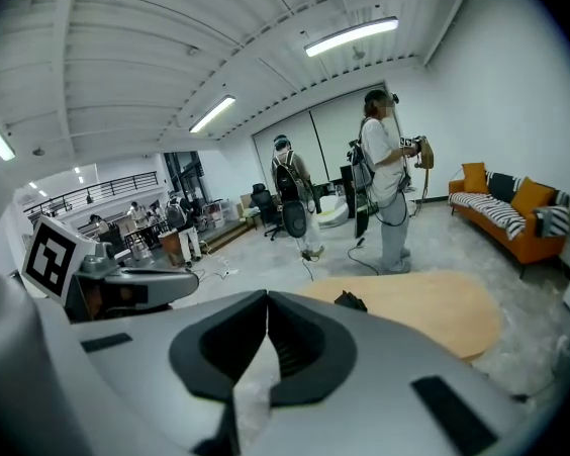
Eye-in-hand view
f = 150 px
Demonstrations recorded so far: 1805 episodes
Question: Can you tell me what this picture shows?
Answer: A wide-angle view of a bright workspace with a gripper in front, people wearing backpack-like gear standing near a wooden table, a sofa on the right, and more people and equipment in the background.

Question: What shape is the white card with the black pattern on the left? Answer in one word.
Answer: Square

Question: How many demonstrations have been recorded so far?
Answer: 1805 episodes

Question: Which of point 344,243 and point 361,108 is at the greater distance from the camera? Answer in a sentence.
Answer: Point 361,108 sits farther back.

Question: Measured from the camera, is point 260,228 farther than point 330,222? Yes or no?
Answer: yes

Question: What is the distance between the camera and the spot at 351,301? I need it in meters. Answer in a sentence.
Answer: Its depth is about 0.62 metres.

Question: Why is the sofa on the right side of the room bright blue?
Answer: The sofa isn't blue; it's orange.

